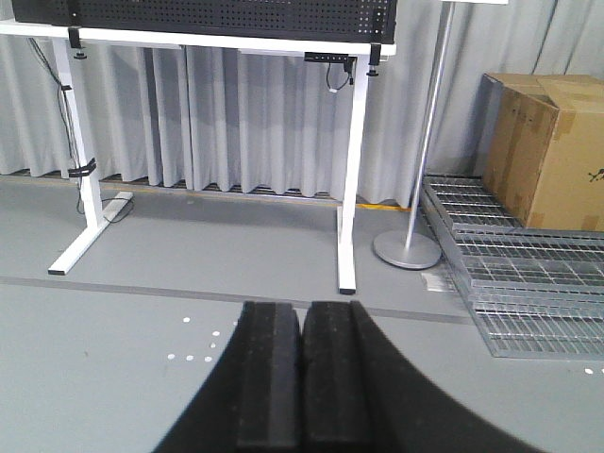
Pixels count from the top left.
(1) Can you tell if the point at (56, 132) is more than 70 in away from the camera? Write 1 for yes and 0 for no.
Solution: 1
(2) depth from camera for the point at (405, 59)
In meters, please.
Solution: 2.036
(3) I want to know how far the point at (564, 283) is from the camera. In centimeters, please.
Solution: 160.2
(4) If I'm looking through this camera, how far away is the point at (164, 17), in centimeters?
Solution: 135.3
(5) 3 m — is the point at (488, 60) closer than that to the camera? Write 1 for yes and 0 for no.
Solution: 1
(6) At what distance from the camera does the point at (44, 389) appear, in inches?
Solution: 49.2
